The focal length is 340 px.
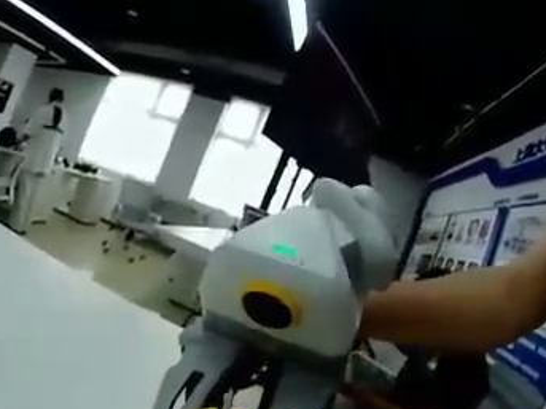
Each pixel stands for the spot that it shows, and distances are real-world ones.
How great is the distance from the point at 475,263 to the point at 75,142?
19.608 ft

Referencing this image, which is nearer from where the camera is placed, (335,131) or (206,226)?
(335,131)

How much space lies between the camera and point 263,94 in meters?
4.863

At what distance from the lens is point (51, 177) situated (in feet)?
11.107

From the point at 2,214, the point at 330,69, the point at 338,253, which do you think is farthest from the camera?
the point at 2,214

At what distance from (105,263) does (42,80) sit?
4584 mm

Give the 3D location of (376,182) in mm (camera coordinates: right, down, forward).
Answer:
(1483, -345, 4686)

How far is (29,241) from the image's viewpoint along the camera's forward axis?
288.3 centimetres

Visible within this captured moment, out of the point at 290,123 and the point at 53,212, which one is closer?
the point at 290,123

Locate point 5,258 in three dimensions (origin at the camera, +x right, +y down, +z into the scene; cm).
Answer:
(-68.8, 11.8, 66.5)

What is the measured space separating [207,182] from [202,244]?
3.033m

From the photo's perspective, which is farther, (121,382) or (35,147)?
(35,147)

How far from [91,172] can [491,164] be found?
5.176m

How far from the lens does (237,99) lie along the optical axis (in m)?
5.324

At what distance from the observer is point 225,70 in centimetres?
429.3

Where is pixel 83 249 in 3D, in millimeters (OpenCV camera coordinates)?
(-2174, 468, 3432)

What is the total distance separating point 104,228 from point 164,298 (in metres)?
2.281

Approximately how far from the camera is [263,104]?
5.278m

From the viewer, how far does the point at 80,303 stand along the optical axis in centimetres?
65.6

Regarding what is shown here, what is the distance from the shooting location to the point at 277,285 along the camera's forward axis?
0.417ft

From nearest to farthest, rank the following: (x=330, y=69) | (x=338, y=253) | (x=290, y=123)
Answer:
(x=338, y=253), (x=290, y=123), (x=330, y=69)

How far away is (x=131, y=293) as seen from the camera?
2.863 m

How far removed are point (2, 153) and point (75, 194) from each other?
82.97 inches
